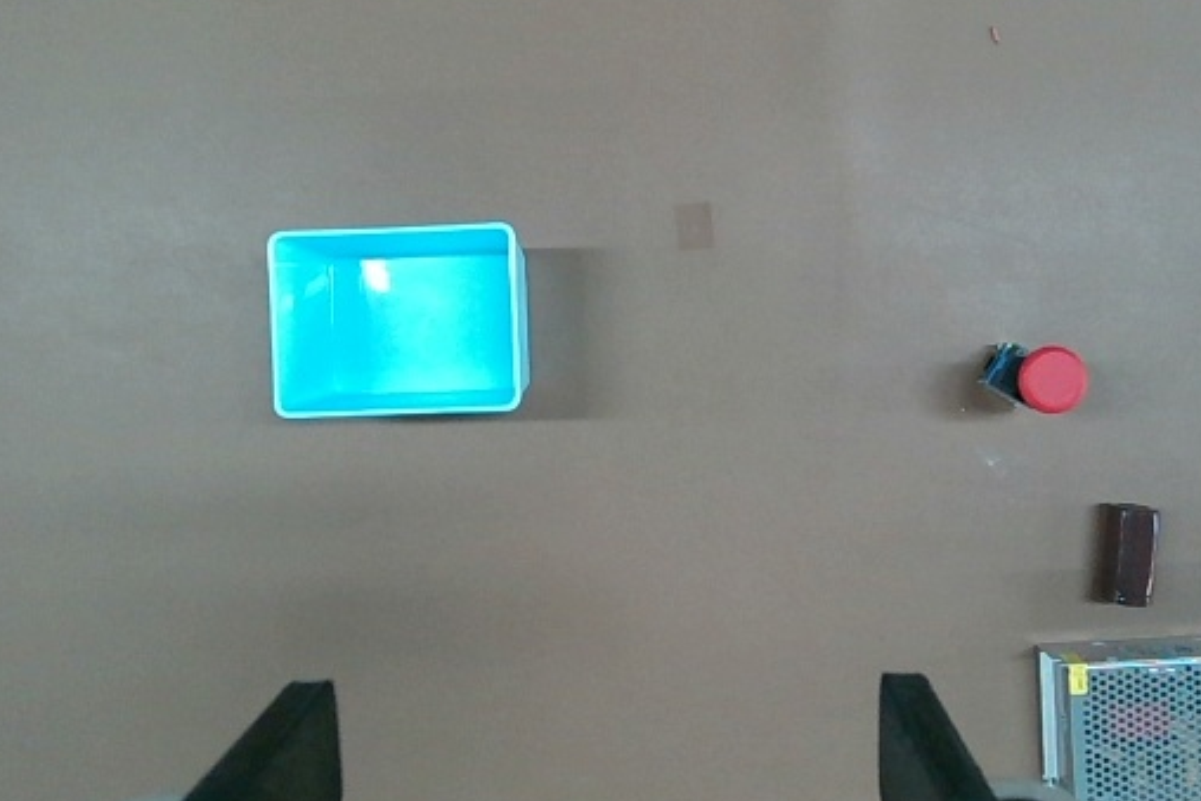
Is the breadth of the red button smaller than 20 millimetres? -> No
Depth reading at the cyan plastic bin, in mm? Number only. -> 602
